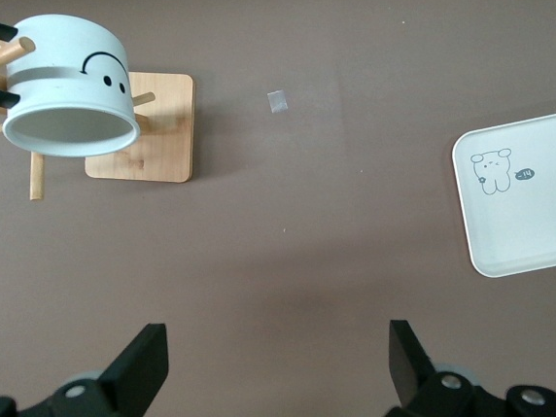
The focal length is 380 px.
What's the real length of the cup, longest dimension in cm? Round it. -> 12
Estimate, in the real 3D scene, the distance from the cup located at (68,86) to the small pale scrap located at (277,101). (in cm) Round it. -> 32
